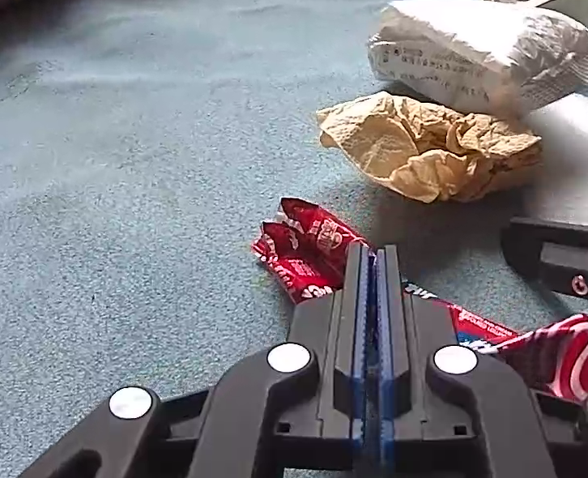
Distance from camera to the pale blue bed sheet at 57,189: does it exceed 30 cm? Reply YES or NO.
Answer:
NO
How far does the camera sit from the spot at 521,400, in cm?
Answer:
around 6.8 cm
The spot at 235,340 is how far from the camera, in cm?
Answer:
around 13.3 cm
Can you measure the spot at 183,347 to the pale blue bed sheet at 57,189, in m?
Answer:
around 0.085 m
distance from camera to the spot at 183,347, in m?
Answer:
around 0.131 m
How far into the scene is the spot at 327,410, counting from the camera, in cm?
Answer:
around 7.8 cm
